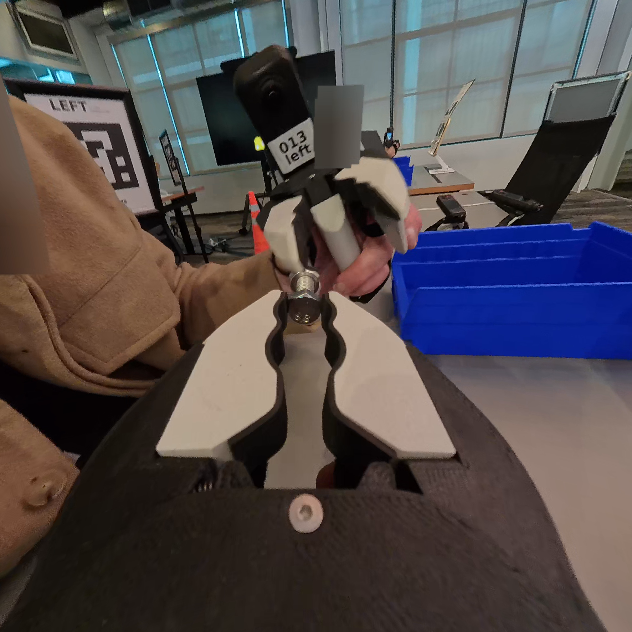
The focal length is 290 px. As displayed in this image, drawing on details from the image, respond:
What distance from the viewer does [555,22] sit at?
3.56m

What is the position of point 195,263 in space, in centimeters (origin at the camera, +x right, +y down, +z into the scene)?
(-139.2, -59.6, 323.6)

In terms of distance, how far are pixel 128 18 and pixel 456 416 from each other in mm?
5997

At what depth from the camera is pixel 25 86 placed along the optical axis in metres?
0.56

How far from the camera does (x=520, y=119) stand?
4087mm

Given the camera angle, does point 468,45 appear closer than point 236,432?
No

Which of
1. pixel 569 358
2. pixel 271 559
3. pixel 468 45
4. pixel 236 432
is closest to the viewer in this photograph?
pixel 271 559

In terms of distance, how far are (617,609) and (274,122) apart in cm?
37.9

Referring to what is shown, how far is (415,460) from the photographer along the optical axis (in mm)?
64

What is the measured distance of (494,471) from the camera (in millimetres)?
63

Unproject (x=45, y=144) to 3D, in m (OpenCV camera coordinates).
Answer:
(-0.242, -0.153, 0.246)

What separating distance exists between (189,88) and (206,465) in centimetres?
613.7

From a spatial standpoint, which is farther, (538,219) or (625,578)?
(538,219)

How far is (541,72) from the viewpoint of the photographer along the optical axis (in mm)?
3803

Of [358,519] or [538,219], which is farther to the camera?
[538,219]

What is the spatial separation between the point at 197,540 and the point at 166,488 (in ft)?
0.05

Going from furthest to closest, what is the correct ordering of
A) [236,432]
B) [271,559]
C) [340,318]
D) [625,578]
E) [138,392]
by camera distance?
[138,392]
[625,578]
[340,318]
[236,432]
[271,559]

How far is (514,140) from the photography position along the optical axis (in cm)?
414.1

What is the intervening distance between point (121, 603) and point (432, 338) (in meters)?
0.36

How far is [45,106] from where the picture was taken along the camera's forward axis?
1.943ft

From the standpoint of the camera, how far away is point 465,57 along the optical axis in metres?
3.83

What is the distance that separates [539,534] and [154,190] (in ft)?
3.32

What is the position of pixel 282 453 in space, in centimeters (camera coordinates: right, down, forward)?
(-3.3, 13.1, 27.4)
